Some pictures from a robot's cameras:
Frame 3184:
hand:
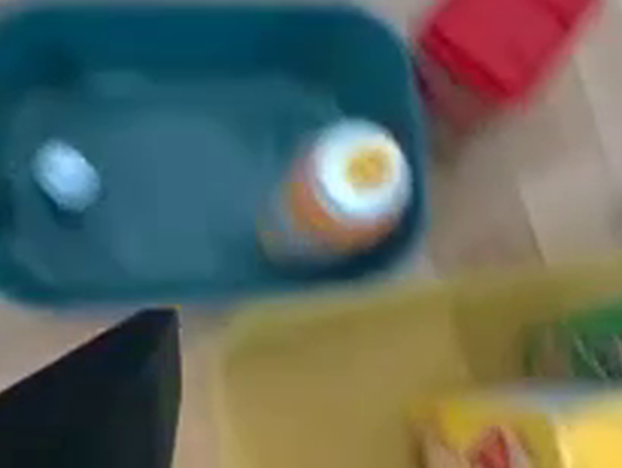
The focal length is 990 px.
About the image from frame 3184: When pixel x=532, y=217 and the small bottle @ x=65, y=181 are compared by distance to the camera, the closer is the small bottle @ x=65, y=181.
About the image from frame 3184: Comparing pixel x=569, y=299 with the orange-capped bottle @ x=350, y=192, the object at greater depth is pixel x=569, y=299.
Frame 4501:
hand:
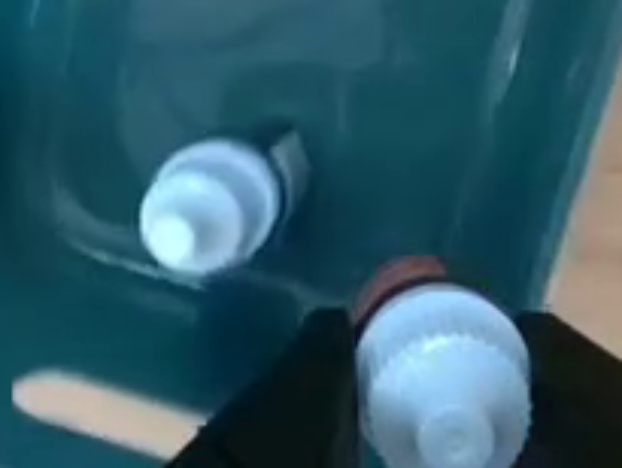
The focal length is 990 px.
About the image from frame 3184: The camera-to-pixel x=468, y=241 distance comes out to 0.405 meters.
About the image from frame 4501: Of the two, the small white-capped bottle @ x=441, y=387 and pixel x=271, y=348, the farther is pixel x=271, y=348.
